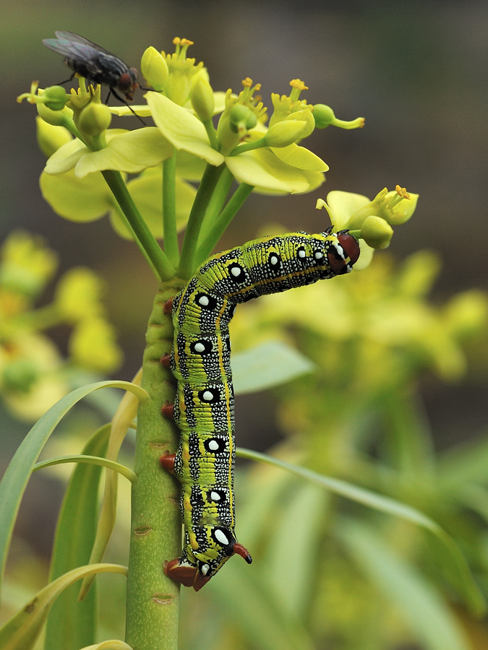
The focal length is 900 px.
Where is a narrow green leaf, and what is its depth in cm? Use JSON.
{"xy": [110, 479], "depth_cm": 14.7}
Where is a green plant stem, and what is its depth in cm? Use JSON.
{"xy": [197, 219], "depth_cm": 13.8}
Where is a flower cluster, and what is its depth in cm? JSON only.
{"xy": [169, 136], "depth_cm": 12.8}
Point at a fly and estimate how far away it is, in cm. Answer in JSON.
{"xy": [95, 65], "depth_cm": 14.4}
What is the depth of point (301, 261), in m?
0.145
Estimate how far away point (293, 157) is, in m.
0.140
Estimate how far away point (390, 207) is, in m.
0.140
